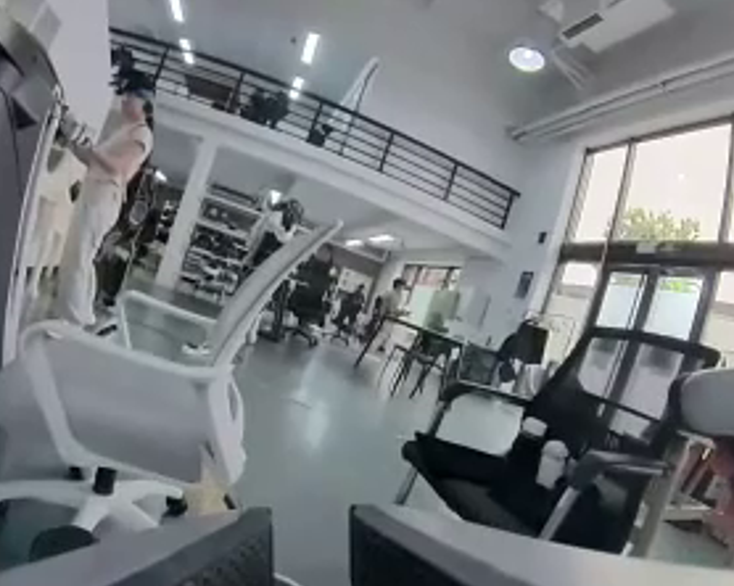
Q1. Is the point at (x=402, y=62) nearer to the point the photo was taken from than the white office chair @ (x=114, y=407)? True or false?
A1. False.

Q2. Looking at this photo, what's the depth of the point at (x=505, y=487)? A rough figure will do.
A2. 1.0 meters or so.

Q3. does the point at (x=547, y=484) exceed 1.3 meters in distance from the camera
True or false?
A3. False.

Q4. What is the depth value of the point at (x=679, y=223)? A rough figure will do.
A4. Maybe 4.3 meters.

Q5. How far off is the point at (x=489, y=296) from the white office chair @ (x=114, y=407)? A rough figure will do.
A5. It comes to 6.6 meters.

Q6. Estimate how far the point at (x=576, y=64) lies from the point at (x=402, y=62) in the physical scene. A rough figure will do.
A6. My estimate is 2.7 meters.

